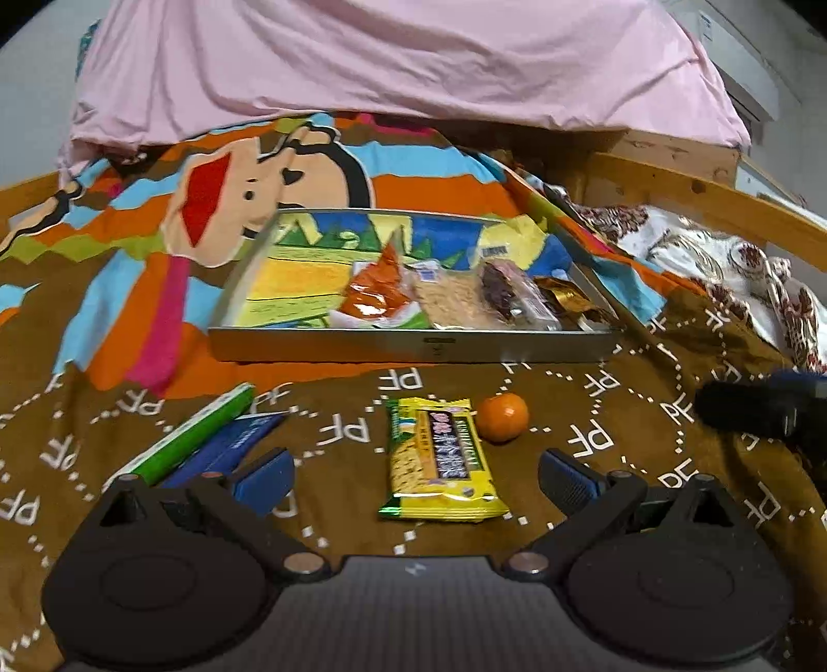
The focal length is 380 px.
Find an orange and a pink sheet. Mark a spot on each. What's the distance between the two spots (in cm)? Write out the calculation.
Orange: pixel (501, 421), depth ≈ 22.6 cm
Pink sheet: pixel (446, 64), depth ≈ 55.7 cm
Offset across the image ≈ 58.6 cm
Depth offset = 55.7 - 22.6 = 33.1 cm
Total distance = √(offset across the image² + depth offset²) = √(58.6² + 33.1²) = 67.3 cm
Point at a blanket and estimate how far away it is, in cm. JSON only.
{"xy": [113, 276], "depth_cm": 29.0}
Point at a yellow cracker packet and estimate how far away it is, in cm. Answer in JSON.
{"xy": [440, 477], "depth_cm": 18.0}
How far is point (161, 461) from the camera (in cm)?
17.4
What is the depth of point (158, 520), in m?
0.065
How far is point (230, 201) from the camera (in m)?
0.429
